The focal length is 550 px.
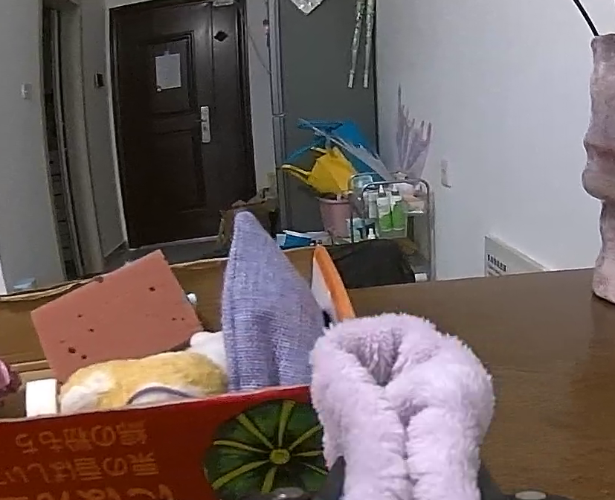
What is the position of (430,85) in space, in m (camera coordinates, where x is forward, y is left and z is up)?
(1.879, -0.412, 0.591)

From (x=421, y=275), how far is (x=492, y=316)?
1.634 m

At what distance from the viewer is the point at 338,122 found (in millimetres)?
2637

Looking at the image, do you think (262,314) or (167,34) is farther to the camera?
(167,34)

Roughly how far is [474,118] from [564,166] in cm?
51.9

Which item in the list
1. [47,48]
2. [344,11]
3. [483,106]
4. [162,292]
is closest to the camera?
[162,292]

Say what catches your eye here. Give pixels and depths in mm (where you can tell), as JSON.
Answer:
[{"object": "lilac plush band", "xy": [401, 458]}, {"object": "cardboard box", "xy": [37, 473], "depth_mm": 197}]

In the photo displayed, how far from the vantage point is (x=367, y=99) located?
9.540ft

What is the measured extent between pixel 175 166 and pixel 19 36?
206.2 centimetres

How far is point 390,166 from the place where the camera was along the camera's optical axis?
2636mm

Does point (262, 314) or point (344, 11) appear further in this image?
point (344, 11)

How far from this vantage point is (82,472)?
19.8cm

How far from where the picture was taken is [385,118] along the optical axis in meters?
2.674

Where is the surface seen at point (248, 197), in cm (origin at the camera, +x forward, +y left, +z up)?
(477.9, 51.3, 45.7)

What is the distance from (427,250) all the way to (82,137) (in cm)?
283.3

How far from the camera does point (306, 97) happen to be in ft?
9.457

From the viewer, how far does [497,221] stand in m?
1.360

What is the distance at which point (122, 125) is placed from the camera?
4.507 metres
